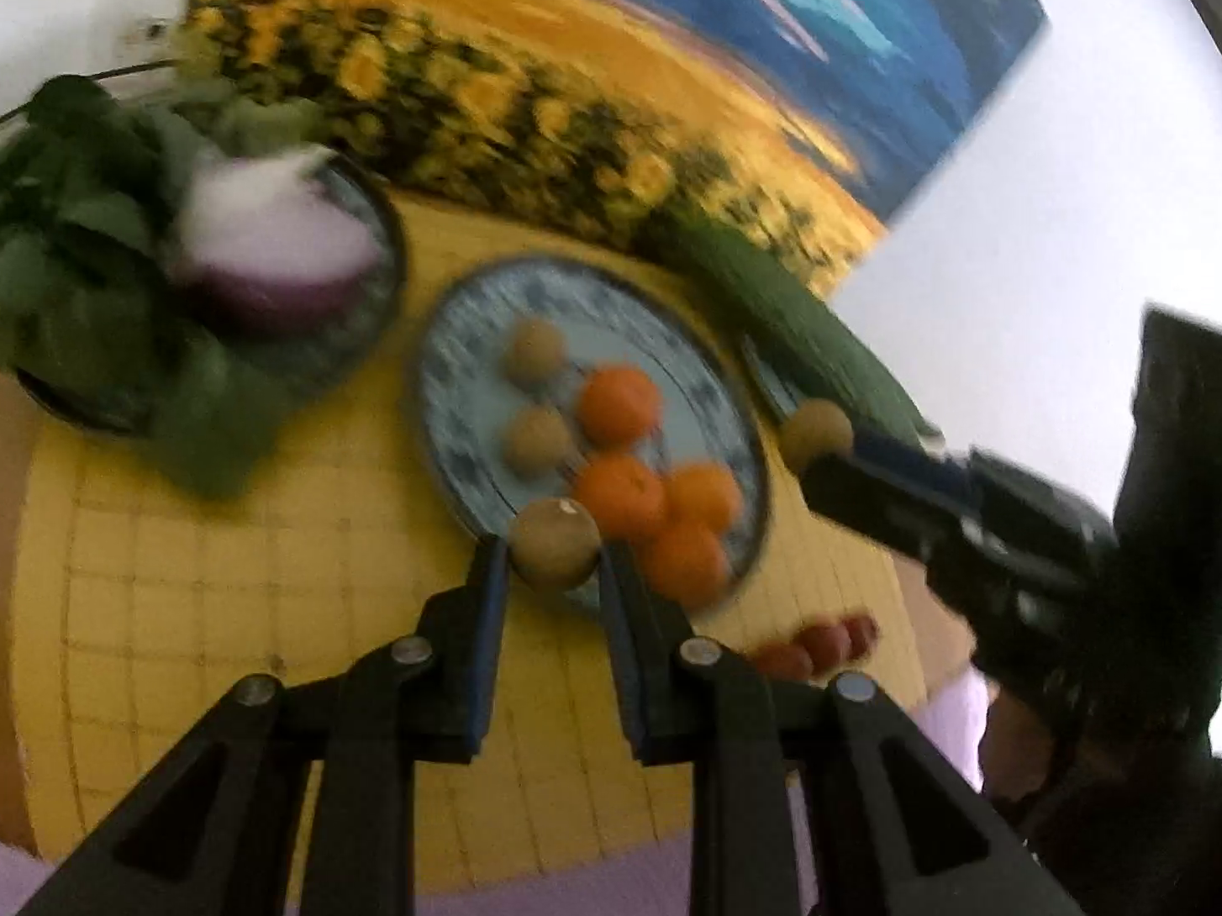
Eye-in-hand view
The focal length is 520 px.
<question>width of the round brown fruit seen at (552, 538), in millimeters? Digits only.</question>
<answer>22</answer>
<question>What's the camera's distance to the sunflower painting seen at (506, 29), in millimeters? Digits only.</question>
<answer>194</answer>
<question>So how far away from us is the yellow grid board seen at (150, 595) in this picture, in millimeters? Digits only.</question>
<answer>112</answer>
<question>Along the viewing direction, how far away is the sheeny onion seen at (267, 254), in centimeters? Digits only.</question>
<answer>12.7</answer>
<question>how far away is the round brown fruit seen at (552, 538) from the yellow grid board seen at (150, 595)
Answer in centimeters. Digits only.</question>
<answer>12.0</answer>
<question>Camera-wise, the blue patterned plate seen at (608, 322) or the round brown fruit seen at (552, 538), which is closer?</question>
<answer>round brown fruit</answer>
